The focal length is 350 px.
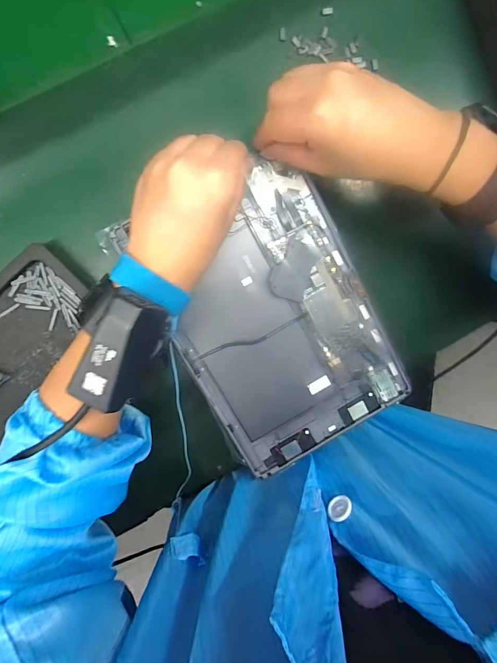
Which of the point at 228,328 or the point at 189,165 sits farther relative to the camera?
the point at 228,328

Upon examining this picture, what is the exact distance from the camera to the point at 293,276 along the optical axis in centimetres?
29.9

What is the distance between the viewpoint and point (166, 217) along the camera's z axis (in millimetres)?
221

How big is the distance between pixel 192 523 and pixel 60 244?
0.898 feet

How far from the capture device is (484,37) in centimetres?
29.8

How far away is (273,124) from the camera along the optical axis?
22.8 cm

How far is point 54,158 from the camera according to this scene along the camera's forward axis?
0.305 m

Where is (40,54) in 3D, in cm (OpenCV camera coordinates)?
(-18.6, -24.8, 30.5)

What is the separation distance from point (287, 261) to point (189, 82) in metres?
0.186

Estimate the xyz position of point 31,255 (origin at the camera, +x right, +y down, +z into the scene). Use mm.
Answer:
(-185, -66, 304)

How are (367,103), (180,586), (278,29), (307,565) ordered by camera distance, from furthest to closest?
(278,29) > (180,586) > (307,565) > (367,103)

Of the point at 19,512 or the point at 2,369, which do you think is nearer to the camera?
the point at 19,512

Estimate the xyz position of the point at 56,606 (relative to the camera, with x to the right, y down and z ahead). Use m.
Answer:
(-0.106, 0.151, 0.209)

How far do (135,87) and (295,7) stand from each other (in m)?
0.162

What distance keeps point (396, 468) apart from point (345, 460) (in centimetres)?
4.6

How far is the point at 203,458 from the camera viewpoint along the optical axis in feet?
1.236

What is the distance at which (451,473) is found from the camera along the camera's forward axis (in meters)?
0.269

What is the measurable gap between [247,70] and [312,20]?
0.075 meters

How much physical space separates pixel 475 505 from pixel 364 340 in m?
0.143

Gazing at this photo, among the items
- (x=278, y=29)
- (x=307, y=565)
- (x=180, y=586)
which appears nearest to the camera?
(x=307, y=565)

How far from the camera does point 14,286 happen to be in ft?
1.013

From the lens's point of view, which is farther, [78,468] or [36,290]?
[36,290]

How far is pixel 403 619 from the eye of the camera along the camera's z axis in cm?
20.2
